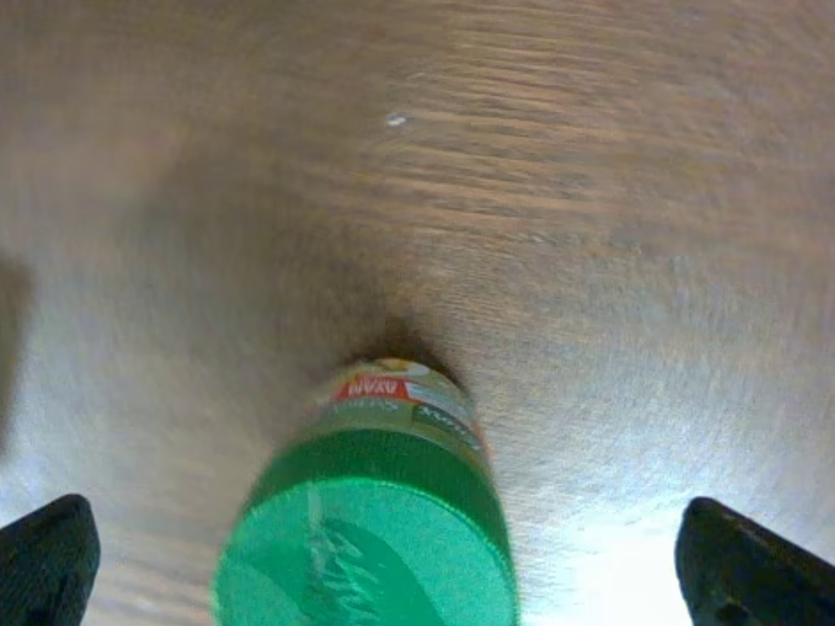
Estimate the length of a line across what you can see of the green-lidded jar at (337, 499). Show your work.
Real size ≈ 5.3 cm
Opposite edges: (249, 499), (496, 499)
Size in pixels = 496 - 249 = 247 px
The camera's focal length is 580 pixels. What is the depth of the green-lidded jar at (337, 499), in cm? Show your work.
Distance from the camera = focal length * real size / size in pixels = 580 * 5.3 / 247 = 12.4 cm
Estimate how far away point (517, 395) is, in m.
0.193
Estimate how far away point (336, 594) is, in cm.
11.6
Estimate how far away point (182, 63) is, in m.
0.177
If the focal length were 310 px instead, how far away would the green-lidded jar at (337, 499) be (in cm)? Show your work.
Distance from the camera = focal length * real size / size in pixels = 310 * 5.3 / 247 = 6.7 cm
